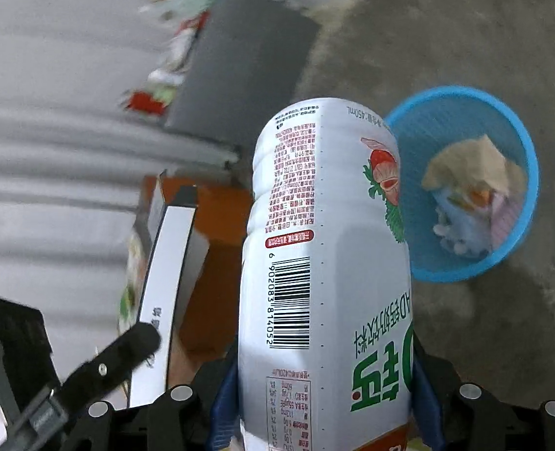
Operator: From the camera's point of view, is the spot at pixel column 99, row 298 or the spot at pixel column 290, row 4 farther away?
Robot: Of the spot at pixel column 290, row 4 and the spot at pixel column 99, row 298, the one sitting further away is the spot at pixel column 99, row 298.
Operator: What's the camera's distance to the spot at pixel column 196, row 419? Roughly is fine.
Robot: The spot at pixel column 196, row 419 has a depth from the camera of 3 in.
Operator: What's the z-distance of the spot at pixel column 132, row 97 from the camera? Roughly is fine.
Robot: The estimated depth of the spot at pixel column 132, row 97 from the camera is 40 in.
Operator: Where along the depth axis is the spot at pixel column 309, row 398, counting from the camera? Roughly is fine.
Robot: Looking through the camera, the spot at pixel column 309, row 398 is about 3 in away.
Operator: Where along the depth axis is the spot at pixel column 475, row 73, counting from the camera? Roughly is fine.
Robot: The distance between the lens and the spot at pixel column 475, row 73 is 18 in.
